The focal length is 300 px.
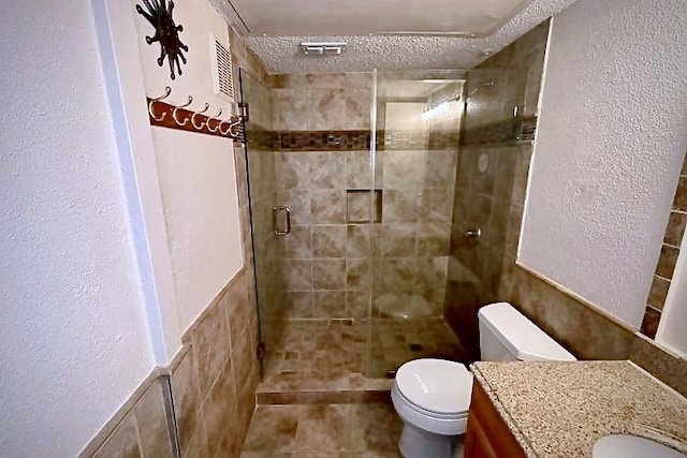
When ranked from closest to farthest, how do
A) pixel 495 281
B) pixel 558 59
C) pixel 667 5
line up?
pixel 667 5 < pixel 558 59 < pixel 495 281

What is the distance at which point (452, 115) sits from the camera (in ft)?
7.54

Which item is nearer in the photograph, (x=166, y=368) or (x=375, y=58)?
(x=166, y=368)

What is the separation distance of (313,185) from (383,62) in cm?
106

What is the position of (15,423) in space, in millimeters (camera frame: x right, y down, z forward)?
(-571, 338, 516)

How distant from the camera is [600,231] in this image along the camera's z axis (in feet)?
3.70

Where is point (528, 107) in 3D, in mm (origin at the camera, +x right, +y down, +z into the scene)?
(977, -640, 1564)

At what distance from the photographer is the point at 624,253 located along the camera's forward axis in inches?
40.9

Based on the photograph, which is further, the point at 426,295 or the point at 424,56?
the point at 426,295

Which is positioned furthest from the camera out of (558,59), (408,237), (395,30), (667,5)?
(408,237)

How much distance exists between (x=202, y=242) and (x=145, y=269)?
364 millimetres

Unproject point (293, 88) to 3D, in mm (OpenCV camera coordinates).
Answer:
(-400, -1127, 2377)

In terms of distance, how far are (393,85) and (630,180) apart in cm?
156

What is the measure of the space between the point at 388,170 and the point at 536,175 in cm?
113

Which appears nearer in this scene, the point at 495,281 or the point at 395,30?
the point at 395,30

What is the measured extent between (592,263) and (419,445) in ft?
3.90

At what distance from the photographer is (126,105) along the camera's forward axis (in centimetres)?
73

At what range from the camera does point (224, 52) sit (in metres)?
1.40

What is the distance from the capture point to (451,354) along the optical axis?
2.32 metres

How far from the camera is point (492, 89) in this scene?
1950mm

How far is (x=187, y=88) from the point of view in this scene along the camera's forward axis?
3.51 ft

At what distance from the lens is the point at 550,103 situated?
4.59ft

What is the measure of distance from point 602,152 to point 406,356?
5.78 feet
